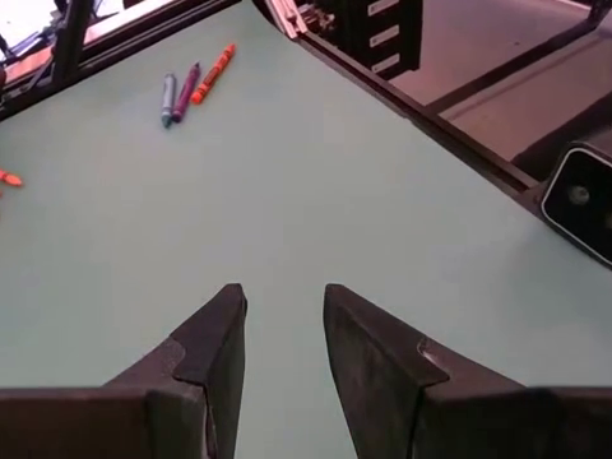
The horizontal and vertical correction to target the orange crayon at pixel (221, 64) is 3 cm to the left and 7 cm up.
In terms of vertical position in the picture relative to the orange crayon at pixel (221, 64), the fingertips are further down.
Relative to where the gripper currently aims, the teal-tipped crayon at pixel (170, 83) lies 8 cm to the left and 6 cm up.
